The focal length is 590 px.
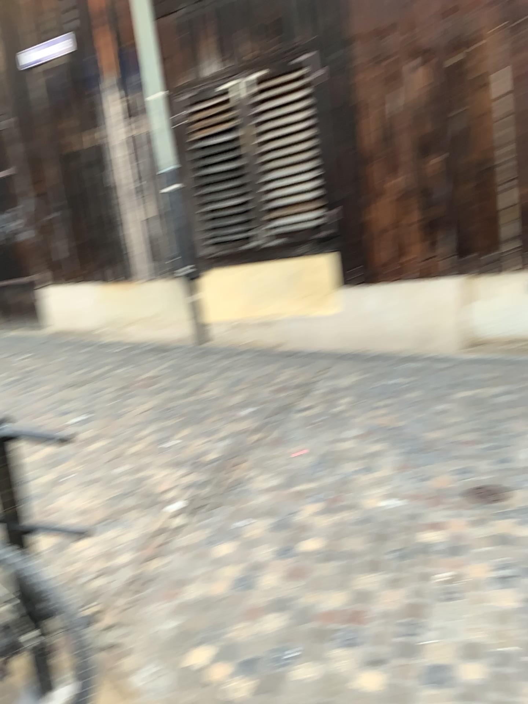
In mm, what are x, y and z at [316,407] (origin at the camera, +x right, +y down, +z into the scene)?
(402, 448, 4613)

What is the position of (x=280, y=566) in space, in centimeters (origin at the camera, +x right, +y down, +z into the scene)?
(7, 96, 260)

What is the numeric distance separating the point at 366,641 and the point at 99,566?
1.29 m

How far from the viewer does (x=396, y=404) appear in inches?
175

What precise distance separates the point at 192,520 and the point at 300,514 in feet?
1.85

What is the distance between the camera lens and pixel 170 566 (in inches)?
106

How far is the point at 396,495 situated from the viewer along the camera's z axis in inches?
121

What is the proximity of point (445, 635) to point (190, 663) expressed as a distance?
912 mm

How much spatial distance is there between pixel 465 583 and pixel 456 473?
0.98 metres

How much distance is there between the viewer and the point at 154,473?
367cm

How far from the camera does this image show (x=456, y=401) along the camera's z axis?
14.1 ft

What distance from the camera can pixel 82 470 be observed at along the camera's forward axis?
3730mm

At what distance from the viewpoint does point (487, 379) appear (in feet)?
15.4

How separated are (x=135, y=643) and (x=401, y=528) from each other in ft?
4.22

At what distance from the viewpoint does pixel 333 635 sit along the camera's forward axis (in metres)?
2.14

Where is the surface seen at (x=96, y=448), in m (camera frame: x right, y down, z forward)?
(-1.17, 0.68, 4.09)

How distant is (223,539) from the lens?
9.44ft
